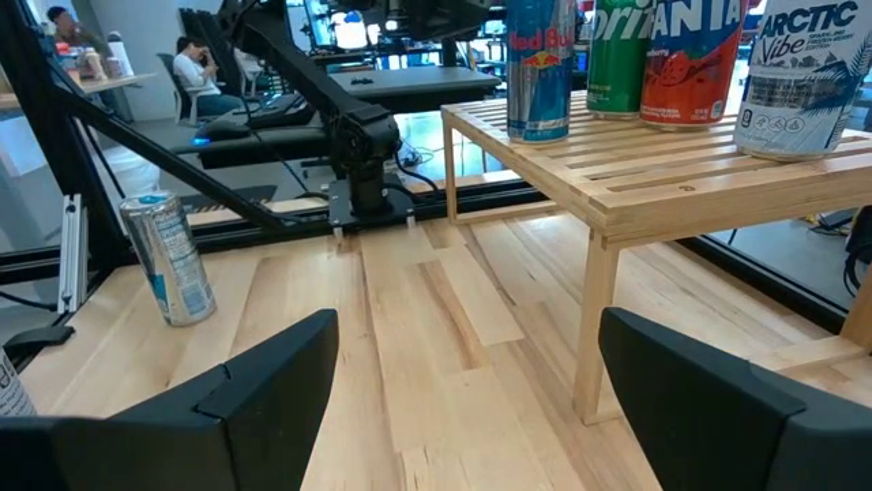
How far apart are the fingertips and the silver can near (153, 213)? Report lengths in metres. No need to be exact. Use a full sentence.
The straight-line distance between the gripper tips and the silver can near (153, 213) is 0.40 metres.
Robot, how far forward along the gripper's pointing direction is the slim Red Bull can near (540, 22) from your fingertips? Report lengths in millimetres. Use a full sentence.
Measured along the approach axis, the fingertips are short of the slim Red Bull can near (540, 22) by 267 millimetres.
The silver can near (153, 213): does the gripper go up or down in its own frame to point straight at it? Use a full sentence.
In the end effector's frame, the vertical direction toward the silver can near (153, 213) is down.
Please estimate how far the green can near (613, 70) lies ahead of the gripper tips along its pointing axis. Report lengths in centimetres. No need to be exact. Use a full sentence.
For the fingertips to be even with the green can near (613, 70), the arm must advance 34 centimetres.
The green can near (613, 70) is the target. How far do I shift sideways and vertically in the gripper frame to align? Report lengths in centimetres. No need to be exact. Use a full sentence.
To center the green can near (613, 70) on the tool axis, the gripper moves 16 centimetres right and 7 centimetres up.
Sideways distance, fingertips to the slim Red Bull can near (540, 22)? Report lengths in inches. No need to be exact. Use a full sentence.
The lateral move that lines the hand up with the slim Red Bull can near (540, 22) is 3 inches right.
